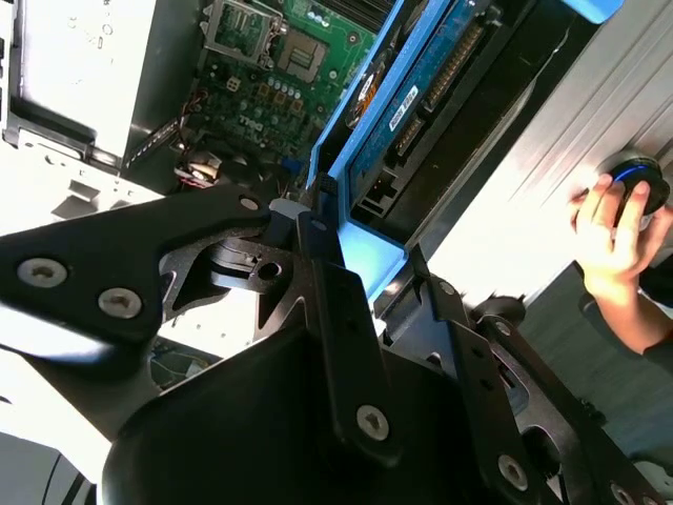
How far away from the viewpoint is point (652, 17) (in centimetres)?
40.0

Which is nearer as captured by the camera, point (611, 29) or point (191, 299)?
point (191, 299)

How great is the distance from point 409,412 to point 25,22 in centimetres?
34.5

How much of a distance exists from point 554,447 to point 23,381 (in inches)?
4.21

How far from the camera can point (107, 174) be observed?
317mm

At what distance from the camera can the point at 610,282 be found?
1.754 ft

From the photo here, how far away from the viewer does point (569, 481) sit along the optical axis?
0.089 meters

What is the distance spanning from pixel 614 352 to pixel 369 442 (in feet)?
6.940

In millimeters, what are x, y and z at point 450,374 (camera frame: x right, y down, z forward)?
(25, 27, 90)

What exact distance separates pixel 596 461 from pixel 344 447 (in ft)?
0.205

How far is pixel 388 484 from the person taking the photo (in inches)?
2.54

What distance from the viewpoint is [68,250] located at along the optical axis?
0.071 meters

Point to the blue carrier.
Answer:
[421, 94]

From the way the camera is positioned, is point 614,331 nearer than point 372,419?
No

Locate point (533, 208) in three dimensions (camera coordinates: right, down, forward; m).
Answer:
(0.248, -0.052, 0.516)

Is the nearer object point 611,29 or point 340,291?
point 340,291

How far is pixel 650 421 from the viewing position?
200.6 centimetres

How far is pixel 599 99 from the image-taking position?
0.442 meters
